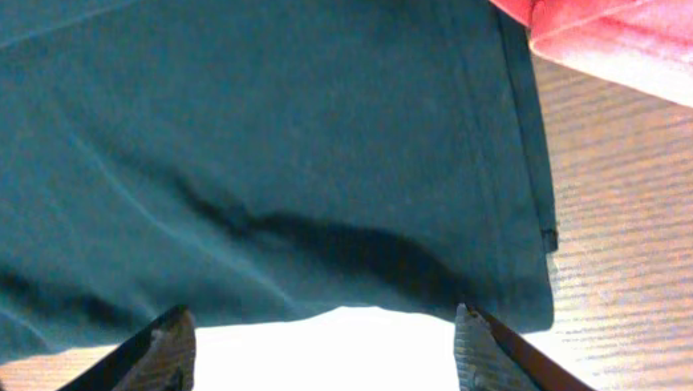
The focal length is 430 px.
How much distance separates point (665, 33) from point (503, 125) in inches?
2.24

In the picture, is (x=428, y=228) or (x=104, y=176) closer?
(x=428, y=228)

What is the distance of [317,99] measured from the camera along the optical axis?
178 millimetres

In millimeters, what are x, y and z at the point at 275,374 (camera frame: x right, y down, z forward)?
(-39, 96, 234)

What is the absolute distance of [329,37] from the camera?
0.169 meters

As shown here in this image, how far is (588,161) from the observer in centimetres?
16.8

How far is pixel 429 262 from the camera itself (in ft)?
0.636

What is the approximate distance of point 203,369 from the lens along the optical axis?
24.2cm

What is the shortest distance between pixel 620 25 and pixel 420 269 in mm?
118

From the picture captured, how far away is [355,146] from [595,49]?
0.093 meters

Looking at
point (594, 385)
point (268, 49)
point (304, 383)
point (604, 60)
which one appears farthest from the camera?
point (304, 383)

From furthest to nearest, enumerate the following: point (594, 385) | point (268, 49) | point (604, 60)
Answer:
1. point (594, 385)
2. point (268, 49)
3. point (604, 60)

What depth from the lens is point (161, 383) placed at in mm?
76

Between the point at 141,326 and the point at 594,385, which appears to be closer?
the point at 594,385

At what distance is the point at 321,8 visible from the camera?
165 mm

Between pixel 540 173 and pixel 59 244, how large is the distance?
0.247 m

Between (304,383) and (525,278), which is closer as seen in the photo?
(525,278)

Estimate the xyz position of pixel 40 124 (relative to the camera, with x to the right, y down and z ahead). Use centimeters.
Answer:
(-15.5, -3.6, 20.7)

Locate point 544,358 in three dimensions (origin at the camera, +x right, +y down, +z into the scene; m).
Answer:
(0.031, 0.025, 0.070)

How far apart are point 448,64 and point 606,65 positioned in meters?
0.053

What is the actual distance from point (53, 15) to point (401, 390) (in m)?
0.245

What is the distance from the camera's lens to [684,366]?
189 mm

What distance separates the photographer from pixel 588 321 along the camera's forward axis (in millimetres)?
190
